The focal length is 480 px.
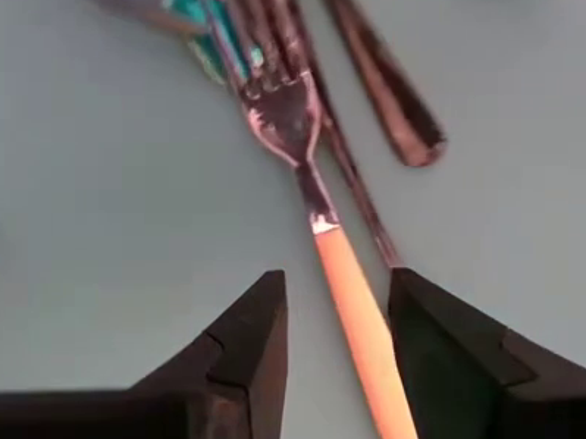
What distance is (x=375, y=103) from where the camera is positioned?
0.563ft

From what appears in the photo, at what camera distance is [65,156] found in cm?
15.2

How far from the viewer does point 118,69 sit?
151mm

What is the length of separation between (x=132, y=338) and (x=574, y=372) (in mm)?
142

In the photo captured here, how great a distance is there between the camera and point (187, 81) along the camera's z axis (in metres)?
0.157

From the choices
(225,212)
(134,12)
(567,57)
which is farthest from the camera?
(567,57)

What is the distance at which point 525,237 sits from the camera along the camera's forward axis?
200 millimetres

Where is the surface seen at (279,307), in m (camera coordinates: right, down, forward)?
(-0.003, 0.017, 0.090)

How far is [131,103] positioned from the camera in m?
0.154

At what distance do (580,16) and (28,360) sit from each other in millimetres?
241

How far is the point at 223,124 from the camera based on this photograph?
16.2 cm

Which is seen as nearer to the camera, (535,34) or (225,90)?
(225,90)

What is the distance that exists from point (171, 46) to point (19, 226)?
0.076 m

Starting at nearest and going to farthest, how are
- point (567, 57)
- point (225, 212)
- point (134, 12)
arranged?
point (134, 12)
point (225, 212)
point (567, 57)

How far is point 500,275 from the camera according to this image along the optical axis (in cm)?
20.0

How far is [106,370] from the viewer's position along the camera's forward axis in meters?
0.168

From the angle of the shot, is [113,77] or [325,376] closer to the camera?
[113,77]

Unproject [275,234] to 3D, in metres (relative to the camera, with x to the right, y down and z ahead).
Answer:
(-0.007, 0.005, 0.174)

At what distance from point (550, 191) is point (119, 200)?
6.65 inches

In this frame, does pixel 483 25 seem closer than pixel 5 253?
No

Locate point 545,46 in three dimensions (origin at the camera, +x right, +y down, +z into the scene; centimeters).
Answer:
(9.8, -6.7, 18.6)

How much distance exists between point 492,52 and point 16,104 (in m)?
0.167

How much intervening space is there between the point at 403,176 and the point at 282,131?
51 millimetres
